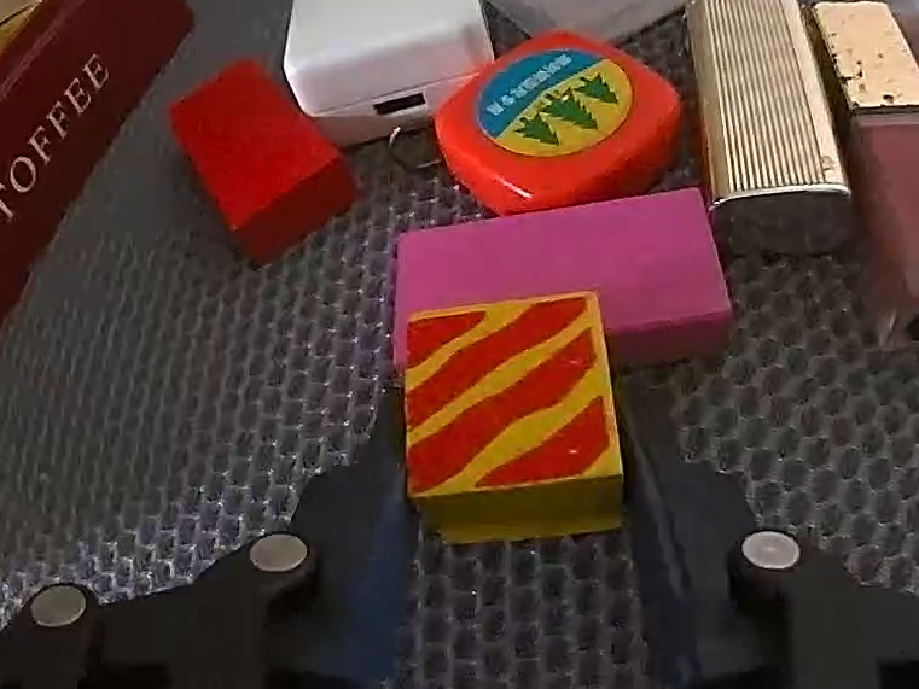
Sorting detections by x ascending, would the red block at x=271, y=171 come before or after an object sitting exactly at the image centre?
Before.
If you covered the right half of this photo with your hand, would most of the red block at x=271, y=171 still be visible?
Yes.
